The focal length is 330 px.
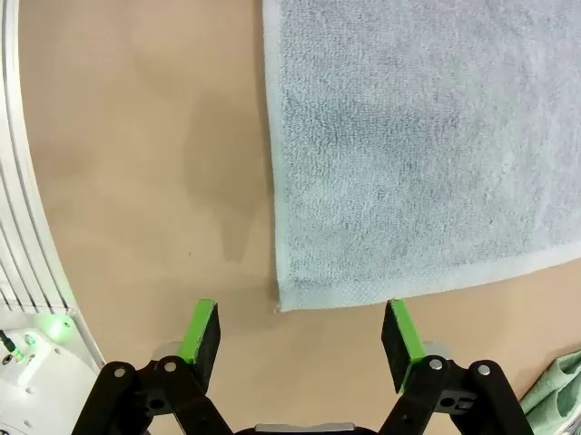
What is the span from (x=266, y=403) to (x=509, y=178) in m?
0.23

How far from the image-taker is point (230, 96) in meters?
0.13

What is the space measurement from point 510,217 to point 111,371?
21.7 cm

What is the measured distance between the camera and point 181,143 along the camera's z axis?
139 millimetres

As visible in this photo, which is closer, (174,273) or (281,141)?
(281,141)

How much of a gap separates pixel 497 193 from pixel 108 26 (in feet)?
0.72

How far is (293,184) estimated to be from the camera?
0.15 meters

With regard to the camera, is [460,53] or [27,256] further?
[27,256]

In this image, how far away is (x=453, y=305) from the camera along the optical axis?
19.6 cm

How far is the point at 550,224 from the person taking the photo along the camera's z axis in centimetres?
17.7

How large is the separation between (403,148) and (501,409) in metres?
0.12

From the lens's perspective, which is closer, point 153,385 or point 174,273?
point 153,385

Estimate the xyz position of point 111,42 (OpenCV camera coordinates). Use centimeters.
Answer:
(-8.1, -8.1, 11.5)

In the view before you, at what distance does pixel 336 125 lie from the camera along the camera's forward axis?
142mm

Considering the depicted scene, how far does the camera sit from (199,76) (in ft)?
0.42

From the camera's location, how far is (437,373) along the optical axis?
3.38 inches

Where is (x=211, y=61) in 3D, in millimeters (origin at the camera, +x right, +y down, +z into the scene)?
(-34, -69, 125)

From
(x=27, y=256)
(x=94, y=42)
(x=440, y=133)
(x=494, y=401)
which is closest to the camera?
(x=494, y=401)

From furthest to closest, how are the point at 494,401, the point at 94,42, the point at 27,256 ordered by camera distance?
1. the point at 27,256
2. the point at 94,42
3. the point at 494,401

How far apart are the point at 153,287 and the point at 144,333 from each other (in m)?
0.04

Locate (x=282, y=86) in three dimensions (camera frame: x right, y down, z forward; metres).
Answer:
(-0.004, -0.059, 0.133)

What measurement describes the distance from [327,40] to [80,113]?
118 millimetres

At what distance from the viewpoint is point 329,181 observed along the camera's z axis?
153 mm
